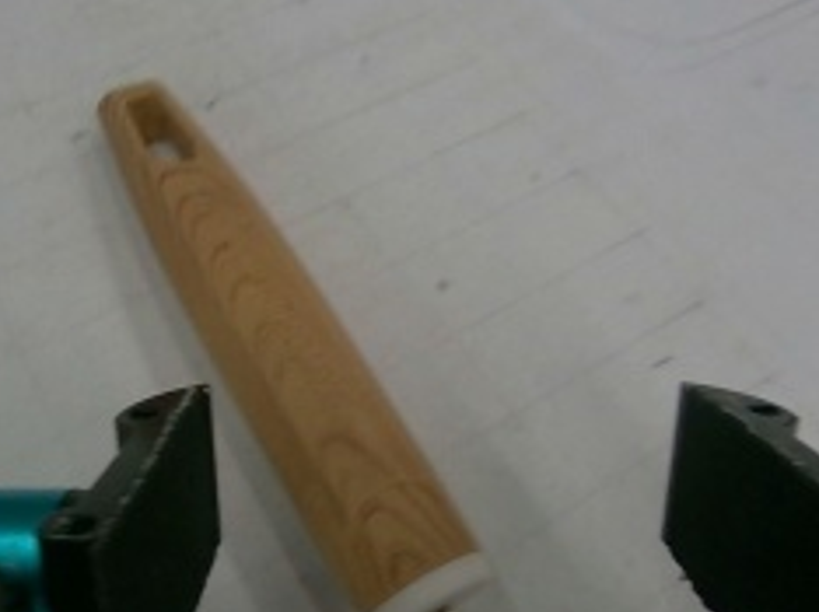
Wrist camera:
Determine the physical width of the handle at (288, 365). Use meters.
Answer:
Approximately 0.021 m.
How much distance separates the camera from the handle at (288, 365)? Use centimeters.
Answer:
Approximately 11.8 cm.
